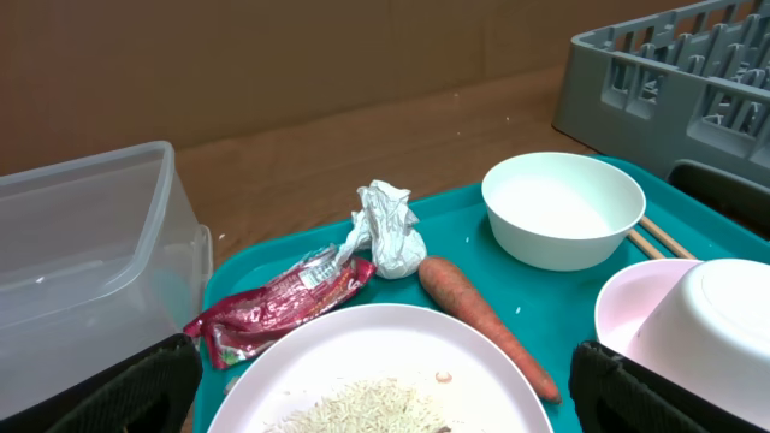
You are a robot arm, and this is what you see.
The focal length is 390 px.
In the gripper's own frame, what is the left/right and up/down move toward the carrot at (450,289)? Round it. Right by 5 centimetres / down by 9 centimetres.
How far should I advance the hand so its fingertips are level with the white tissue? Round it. 19 centimetres.
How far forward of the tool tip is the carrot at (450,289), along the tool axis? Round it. 15 centimetres.
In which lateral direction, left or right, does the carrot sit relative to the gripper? Right.
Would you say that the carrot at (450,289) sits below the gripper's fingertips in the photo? No.
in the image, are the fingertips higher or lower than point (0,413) Higher.
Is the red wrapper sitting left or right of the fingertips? Left.
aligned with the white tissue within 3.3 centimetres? No.
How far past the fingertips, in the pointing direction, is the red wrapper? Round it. 14 centimetres.
